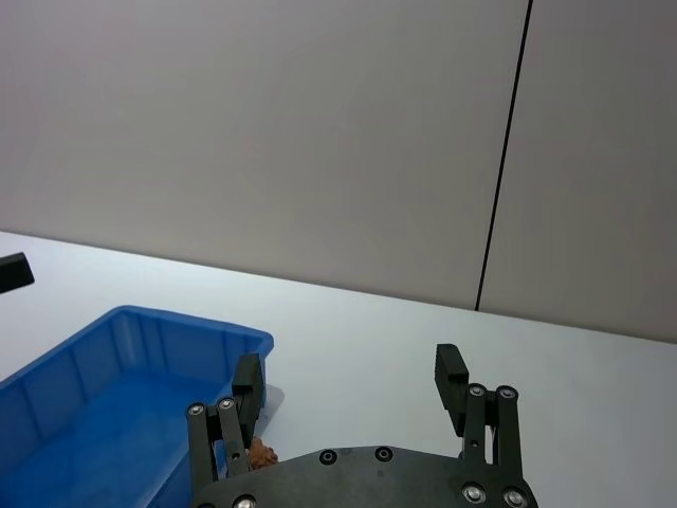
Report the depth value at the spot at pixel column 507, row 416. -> 13.2 centimetres
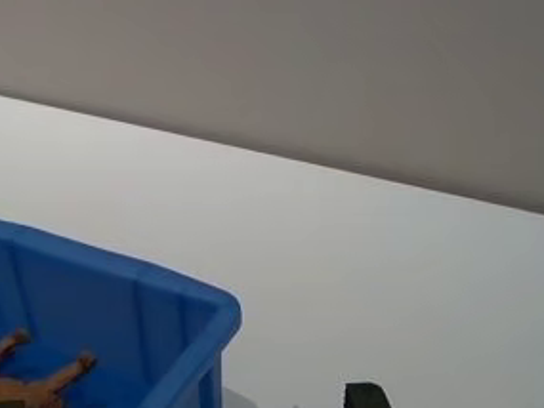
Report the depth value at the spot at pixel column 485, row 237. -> 47.2 centimetres
